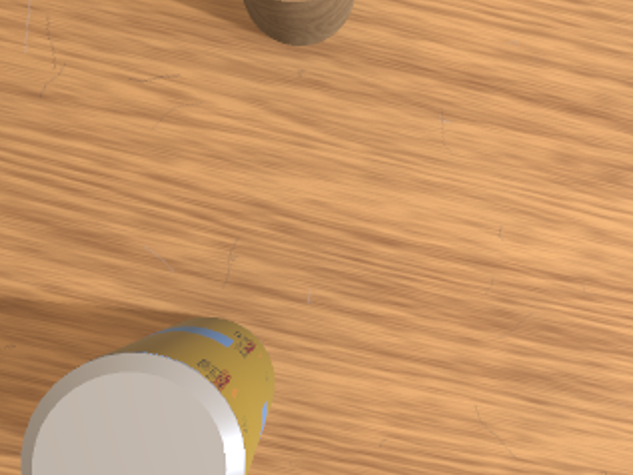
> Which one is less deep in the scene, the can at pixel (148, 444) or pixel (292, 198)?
The can at pixel (148, 444)
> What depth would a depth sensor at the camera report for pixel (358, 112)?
32.2 centimeters
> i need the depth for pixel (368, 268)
32.0 centimeters
